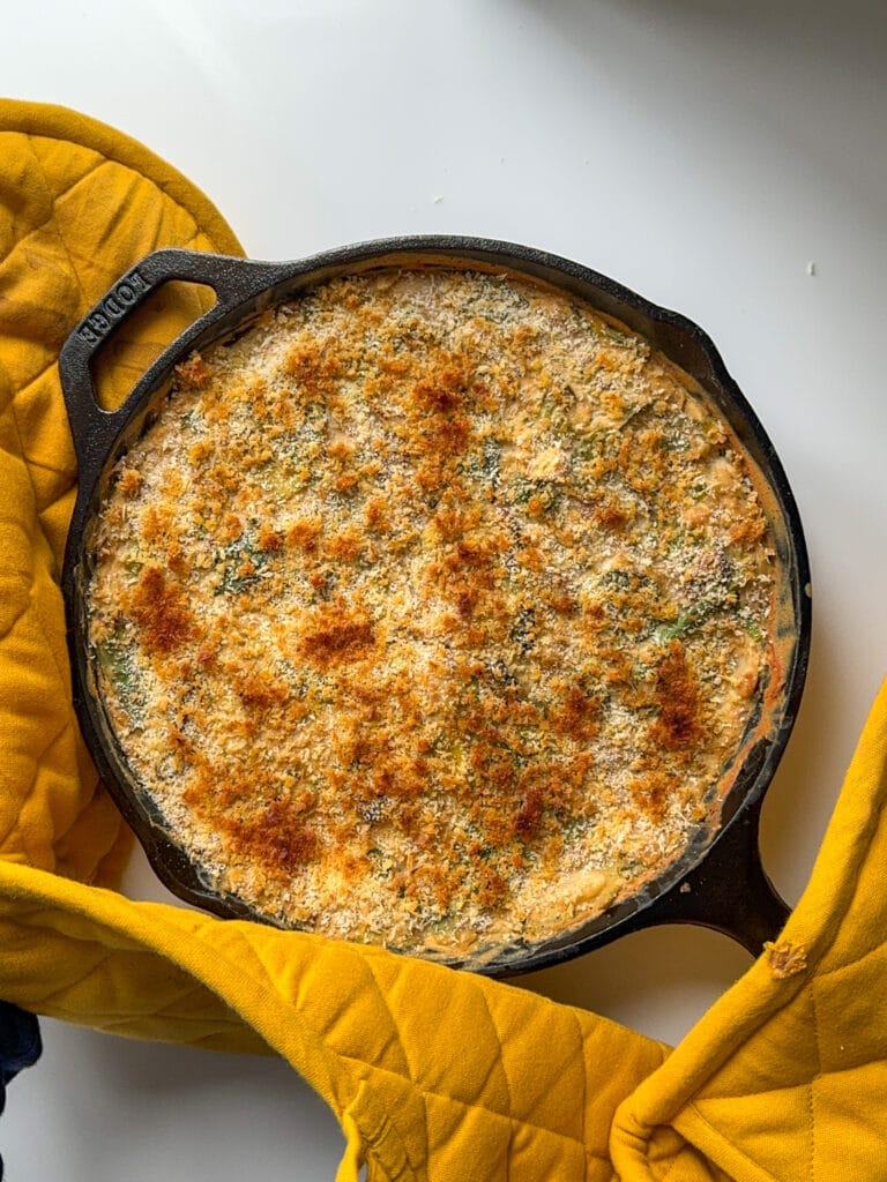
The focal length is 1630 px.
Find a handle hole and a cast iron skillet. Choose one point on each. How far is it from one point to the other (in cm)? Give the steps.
Handle hole: at (146, 338), depth ≈ 68.9 cm
Cast iron skillet: at (248, 290), depth ≈ 66.4 cm
Difference across the image ≈ 4.9 cm
Depth difference = 68.9 - 66.4 = 2.5 cm
Straight-line distance = sqrt(difference across the image^2 + depth difference^2) = sqrt(4.9^2 + 2.5^2) = 5.5 cm
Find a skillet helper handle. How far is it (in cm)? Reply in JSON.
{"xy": [120, 307], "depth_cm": 66.3}
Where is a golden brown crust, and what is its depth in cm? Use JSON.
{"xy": [432, 611], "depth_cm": 69.3}
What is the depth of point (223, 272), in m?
0.661
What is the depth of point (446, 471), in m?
0.692
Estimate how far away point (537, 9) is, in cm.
72.5
